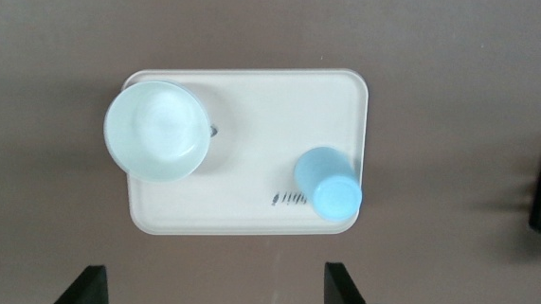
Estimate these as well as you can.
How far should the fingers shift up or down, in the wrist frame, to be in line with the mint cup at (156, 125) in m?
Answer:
Up: 0.045 metres.
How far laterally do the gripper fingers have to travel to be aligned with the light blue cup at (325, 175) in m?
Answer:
Right: 0.105 metres.
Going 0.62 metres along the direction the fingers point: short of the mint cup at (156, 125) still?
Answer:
No.
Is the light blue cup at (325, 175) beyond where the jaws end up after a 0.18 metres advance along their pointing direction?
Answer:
Yes.
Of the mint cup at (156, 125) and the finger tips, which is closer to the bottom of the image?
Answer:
The finger tips.
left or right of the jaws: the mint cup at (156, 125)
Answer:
Left.
